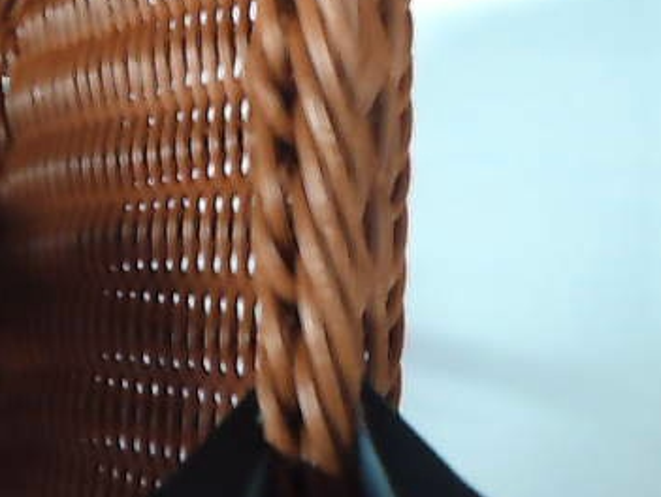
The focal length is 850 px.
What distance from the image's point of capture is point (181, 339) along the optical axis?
21.1cm

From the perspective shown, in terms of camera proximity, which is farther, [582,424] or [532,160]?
[532,160]

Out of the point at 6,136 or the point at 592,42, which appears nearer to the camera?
the point at 6,136

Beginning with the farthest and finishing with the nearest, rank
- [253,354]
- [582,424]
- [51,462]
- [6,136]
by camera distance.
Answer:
[582,424]
[6,136]
[51,462]
[253,354]

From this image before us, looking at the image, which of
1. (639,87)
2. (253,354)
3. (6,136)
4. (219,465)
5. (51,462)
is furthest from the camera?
(639,87)

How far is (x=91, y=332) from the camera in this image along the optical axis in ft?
0.755

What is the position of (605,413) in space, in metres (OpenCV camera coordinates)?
(0.089, 0.053, 0.277)

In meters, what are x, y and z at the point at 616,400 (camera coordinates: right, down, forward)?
(0.092, 0.049, 0.277)

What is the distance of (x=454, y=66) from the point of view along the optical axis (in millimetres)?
361

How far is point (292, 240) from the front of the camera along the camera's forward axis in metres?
0.112

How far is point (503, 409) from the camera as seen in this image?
294 mm

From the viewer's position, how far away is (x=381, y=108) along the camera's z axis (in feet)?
0.430

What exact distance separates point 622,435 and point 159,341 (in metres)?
0.152

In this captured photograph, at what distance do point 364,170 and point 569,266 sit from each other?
0.201 meters

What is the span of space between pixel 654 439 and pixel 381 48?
0.618ft

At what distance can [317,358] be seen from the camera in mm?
109

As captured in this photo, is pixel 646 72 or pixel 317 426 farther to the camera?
pixel 646 72

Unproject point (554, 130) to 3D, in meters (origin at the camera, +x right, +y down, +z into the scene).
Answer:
(0.085, -0.045, 0.323)

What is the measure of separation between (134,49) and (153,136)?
0.026 m

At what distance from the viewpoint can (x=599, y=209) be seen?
11.91 inches

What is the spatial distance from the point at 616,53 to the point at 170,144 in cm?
18.8

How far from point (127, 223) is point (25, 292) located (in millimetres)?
46

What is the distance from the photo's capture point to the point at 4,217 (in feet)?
0.839
